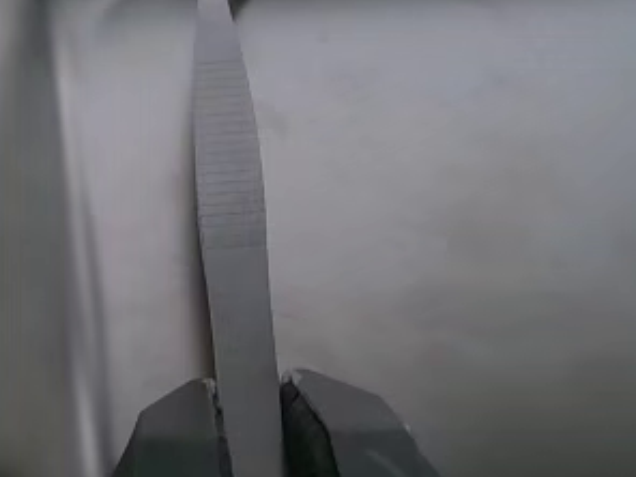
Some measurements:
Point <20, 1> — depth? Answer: 13.1 cm.
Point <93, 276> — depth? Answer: 11.3 cm.
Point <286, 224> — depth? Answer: 12.3 cm.
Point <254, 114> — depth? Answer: 12.9 cm.
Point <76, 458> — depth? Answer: 9.7 cm.
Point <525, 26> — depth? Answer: 15.1 cm.
